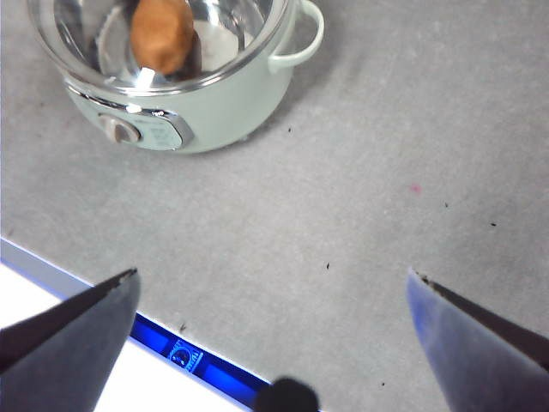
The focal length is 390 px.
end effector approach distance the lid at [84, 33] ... 320 millimetres
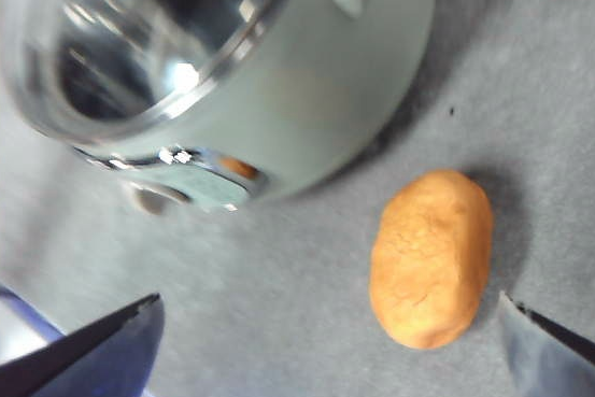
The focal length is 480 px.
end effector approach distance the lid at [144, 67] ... 264 millimetres
